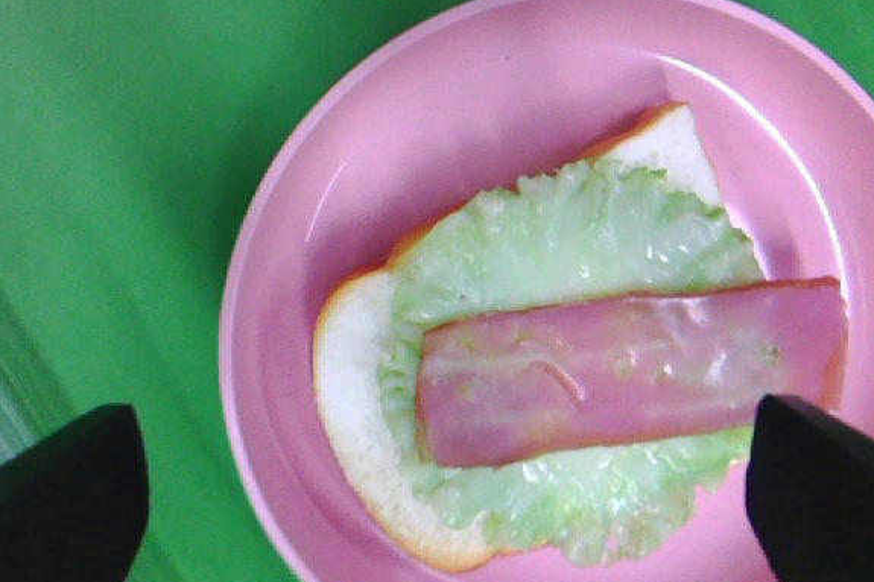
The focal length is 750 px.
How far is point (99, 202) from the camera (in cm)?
22.1
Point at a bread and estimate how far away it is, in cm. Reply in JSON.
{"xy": [665, 143], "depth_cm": 21.1}
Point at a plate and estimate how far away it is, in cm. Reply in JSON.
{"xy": [496, 90], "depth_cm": 22.0}
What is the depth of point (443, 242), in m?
0.20
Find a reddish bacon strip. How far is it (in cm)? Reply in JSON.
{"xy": [630, 368], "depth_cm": 21.1}
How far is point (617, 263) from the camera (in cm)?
20.8
